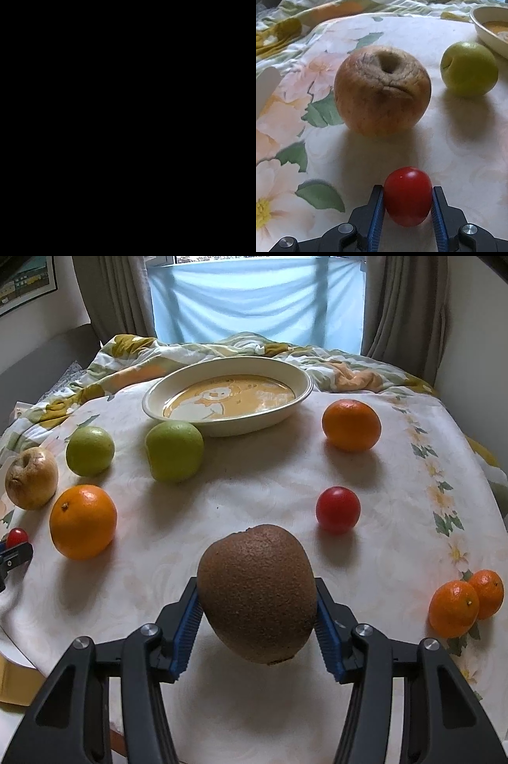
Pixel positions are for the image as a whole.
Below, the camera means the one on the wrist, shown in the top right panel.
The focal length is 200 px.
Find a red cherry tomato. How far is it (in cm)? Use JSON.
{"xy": [408, 200], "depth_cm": 10.0}
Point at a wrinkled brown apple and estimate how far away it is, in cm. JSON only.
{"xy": [382, 90], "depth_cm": 11.2}
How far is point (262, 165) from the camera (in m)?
0.14
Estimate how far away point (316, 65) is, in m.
0.22
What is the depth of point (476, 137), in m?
0.16
